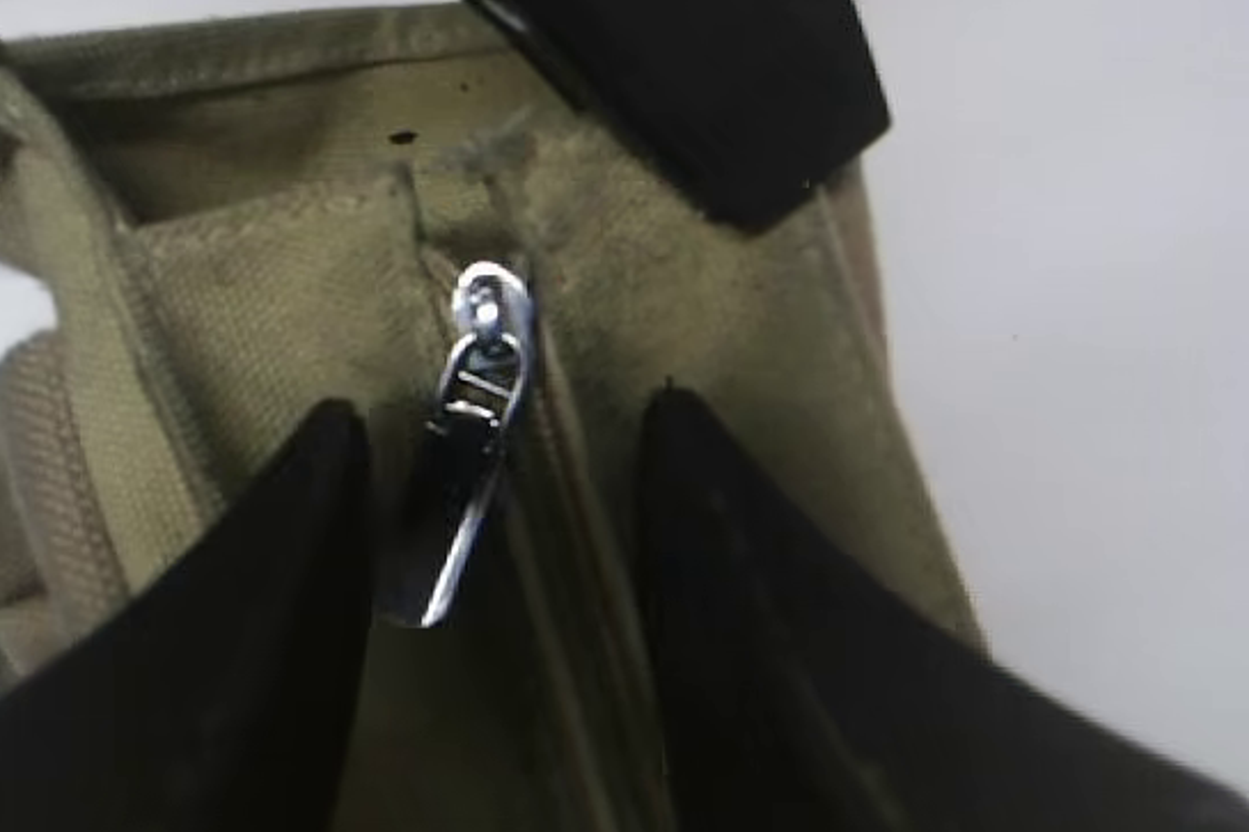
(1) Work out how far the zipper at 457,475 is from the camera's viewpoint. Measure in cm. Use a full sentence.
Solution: Relative to the camera, the zipper at 457,475 sits at a depth of 11.5 centimetres.
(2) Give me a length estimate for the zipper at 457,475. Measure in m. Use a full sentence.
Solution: Physically, the zipper at 457,475 is about 0.038 metres in length.
